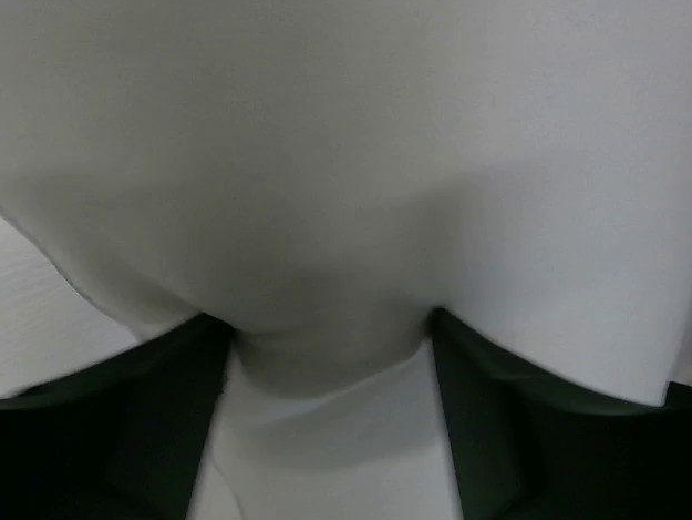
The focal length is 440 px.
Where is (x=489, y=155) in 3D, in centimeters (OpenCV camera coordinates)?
(4.0, -2.9, 12.0)

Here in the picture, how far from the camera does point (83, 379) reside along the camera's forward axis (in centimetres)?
8.1

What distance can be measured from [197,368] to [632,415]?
0.331 feet

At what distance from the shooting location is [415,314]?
13.1cm

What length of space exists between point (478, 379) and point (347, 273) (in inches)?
1.69

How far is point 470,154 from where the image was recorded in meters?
0.118

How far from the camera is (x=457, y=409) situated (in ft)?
0.372

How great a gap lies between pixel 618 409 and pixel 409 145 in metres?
0.075

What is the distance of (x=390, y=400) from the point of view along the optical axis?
0.460ft

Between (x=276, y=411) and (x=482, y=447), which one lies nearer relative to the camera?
(x=482, y=447)

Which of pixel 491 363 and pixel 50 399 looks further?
pixel 491 363

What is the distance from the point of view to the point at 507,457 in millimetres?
79

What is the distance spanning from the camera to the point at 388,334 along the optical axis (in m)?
0.131

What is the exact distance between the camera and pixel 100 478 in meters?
0.072

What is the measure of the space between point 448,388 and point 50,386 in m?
0.095

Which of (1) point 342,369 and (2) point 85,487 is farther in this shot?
(1) point 342,369

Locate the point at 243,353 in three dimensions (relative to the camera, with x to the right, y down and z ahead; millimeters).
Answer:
(-31, 28, 130)

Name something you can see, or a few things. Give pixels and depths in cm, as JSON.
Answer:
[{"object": "pillow", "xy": [347, 162], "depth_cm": 10.9}]
